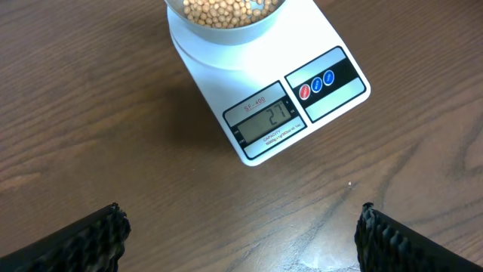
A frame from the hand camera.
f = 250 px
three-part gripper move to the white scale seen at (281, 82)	Right: 3.8 cm, then up: 1.2 cm, then forward: 17.4 cm
